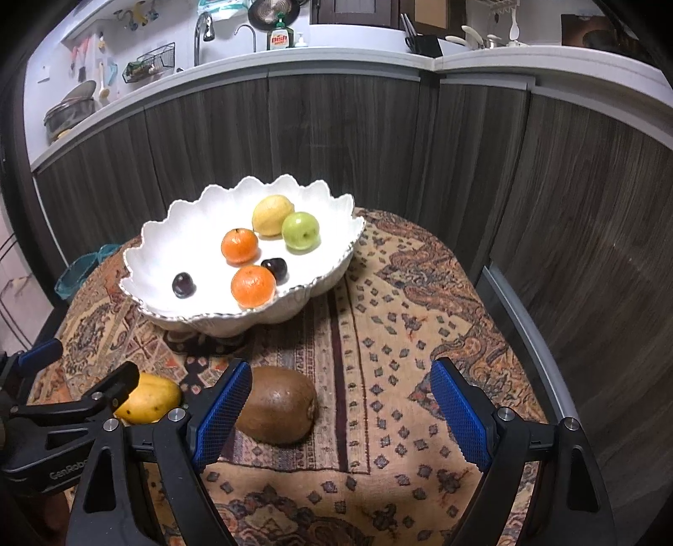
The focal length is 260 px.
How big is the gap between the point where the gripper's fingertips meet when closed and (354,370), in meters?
0.086

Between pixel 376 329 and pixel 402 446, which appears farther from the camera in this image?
pixel 376 329

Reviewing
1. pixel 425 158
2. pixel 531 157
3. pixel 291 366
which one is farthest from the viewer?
pixel 425 158

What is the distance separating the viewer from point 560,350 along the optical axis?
243mm

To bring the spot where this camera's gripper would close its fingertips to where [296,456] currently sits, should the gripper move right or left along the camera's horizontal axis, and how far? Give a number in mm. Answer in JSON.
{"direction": "left", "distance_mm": 32}

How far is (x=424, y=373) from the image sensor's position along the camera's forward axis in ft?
0.675

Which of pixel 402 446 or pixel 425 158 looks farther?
pixel 425 158

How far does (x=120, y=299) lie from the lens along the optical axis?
256mm

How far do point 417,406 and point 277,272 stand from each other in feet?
0.621

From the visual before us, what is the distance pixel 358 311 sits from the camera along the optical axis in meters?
0.260

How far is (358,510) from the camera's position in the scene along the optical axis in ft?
0.396

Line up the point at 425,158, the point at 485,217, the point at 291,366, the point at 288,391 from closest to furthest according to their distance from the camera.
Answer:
the point at 288,391, the point at 291,366, the point at 485,217, the point at 425,158

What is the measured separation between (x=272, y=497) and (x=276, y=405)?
0.237ft

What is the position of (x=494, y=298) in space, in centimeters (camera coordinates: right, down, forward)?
(27.6, 1.7, 41.0)

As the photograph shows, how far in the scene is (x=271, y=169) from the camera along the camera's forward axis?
2.169ft

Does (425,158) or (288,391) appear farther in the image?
(425,158)

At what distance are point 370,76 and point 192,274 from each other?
62.3 cm

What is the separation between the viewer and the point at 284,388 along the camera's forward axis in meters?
0.152

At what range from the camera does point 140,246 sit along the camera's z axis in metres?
0.249

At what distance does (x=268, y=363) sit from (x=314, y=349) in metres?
0.043

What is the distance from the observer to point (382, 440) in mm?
163

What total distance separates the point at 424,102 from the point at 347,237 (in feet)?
1.859

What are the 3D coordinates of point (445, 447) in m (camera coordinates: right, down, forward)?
(0.077, 0.117, 0.155)

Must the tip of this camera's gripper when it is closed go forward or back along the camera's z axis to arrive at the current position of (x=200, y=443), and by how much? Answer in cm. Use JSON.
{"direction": "back", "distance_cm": 7.0}

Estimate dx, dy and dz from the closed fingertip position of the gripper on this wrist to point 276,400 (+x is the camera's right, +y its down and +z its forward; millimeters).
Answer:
(-40, 32, 16)

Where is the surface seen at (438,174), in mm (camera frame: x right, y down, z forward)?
(256, -303, 601)

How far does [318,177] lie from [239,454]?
697 mm
